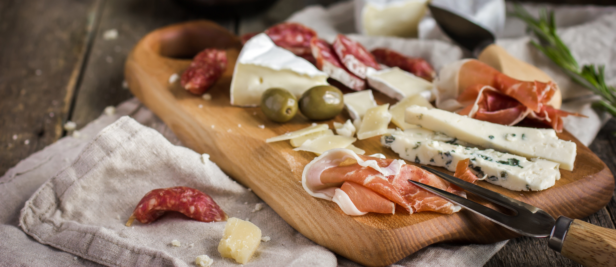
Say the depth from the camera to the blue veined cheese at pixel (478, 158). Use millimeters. approx. 266 mm
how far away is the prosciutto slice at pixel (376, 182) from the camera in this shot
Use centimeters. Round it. approx. 25 cm
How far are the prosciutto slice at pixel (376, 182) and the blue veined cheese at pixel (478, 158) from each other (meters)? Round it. approx. 0.06 m
